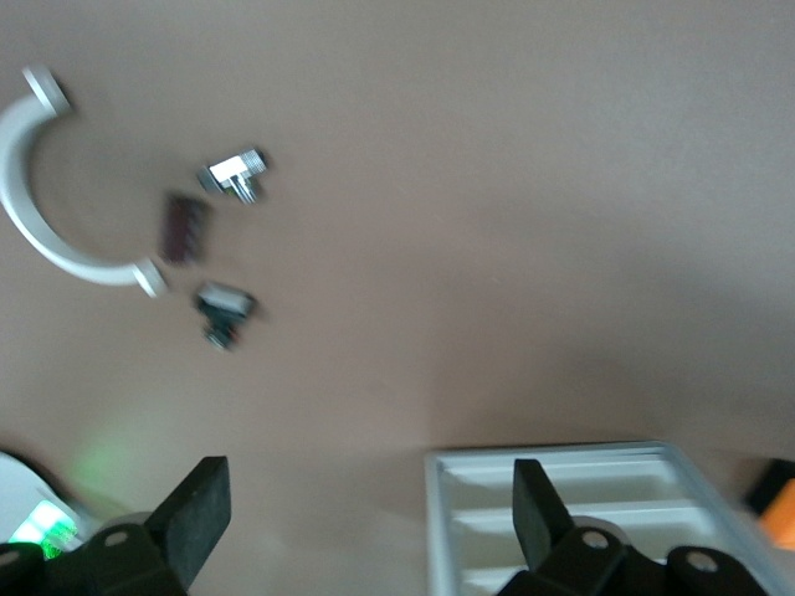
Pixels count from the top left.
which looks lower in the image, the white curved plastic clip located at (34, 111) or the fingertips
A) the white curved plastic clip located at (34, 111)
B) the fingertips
B
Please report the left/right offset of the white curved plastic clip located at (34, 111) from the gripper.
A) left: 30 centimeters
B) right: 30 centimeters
A
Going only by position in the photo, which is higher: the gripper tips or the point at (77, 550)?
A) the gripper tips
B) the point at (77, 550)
A
